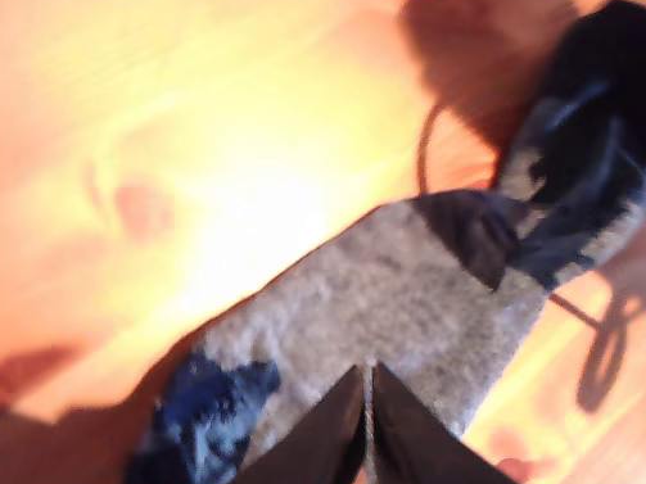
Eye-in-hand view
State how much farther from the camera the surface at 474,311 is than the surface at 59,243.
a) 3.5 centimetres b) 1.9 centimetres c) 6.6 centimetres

a

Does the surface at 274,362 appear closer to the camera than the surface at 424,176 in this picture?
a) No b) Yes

b

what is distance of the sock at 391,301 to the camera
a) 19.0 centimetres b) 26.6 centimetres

a

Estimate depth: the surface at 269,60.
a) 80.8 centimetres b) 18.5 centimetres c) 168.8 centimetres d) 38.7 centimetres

b

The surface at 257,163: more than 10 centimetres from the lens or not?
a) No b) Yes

b

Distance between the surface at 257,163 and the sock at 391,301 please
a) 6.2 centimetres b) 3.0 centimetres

a

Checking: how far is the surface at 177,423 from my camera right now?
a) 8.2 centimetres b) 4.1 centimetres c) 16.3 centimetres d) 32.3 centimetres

c

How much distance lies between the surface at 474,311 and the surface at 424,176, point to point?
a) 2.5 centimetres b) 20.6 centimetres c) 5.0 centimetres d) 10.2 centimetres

c

